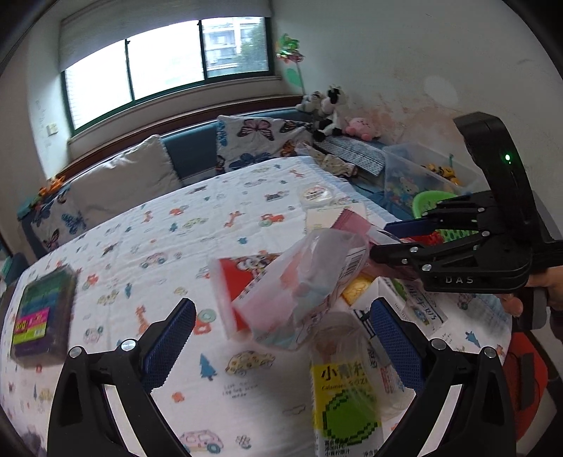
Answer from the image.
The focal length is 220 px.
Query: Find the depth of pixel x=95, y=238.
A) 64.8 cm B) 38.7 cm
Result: B
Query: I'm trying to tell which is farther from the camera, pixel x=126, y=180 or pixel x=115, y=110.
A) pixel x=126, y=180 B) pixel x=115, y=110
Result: B
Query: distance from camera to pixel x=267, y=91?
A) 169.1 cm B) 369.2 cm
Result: A
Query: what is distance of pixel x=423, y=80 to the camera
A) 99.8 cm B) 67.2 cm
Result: B
